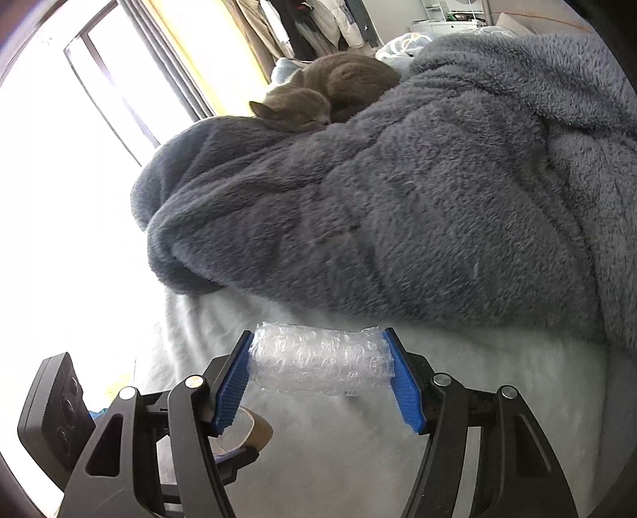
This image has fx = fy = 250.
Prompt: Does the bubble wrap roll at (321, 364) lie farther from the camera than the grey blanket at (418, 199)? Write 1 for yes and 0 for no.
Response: 0

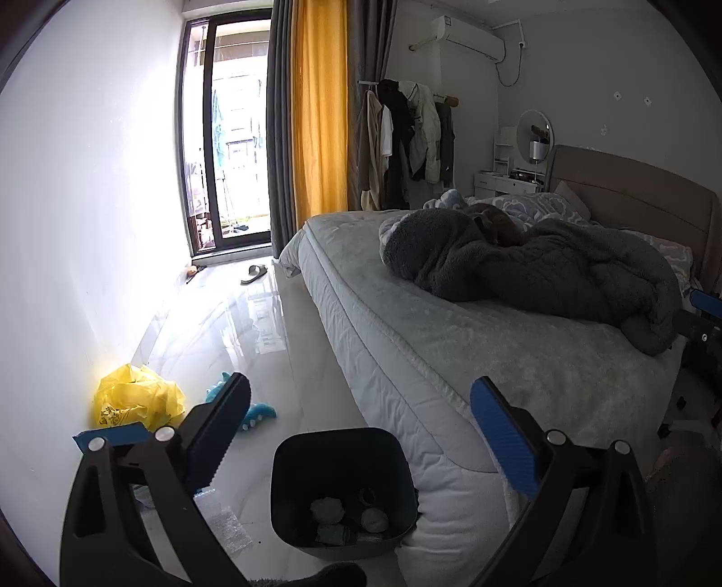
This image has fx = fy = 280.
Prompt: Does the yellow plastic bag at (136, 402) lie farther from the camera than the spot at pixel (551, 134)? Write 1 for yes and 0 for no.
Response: 0

